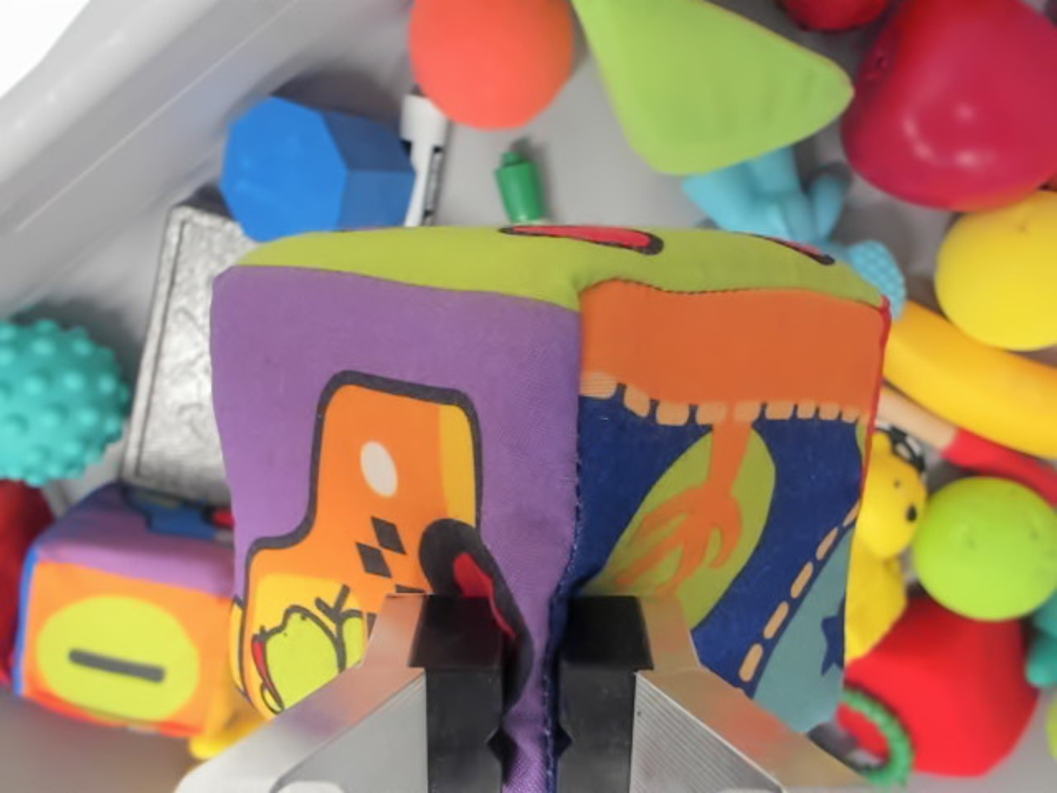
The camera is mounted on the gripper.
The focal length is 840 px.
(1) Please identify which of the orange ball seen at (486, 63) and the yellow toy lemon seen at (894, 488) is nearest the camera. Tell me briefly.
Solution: Closer: the orange ball
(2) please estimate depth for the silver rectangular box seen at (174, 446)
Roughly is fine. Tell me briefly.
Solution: It's 361 millimetres away.
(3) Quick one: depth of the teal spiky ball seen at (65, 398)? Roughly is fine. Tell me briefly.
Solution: Roughly 334 millimetres from the viewpoint.
